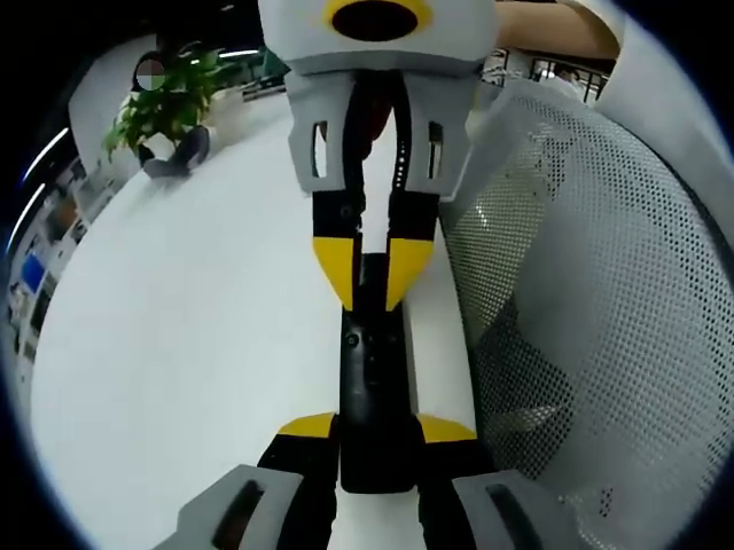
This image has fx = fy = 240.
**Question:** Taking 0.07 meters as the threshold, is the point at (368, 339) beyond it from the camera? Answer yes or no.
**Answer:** yes

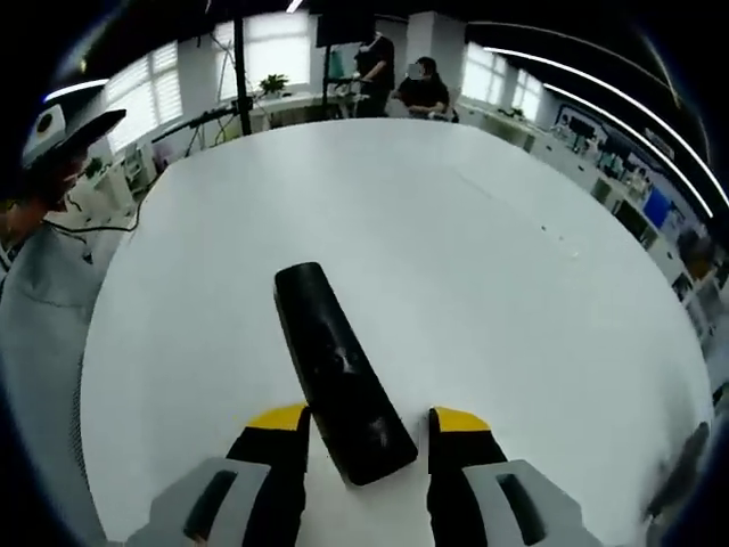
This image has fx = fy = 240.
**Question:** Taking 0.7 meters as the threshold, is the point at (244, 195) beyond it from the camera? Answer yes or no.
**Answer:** no

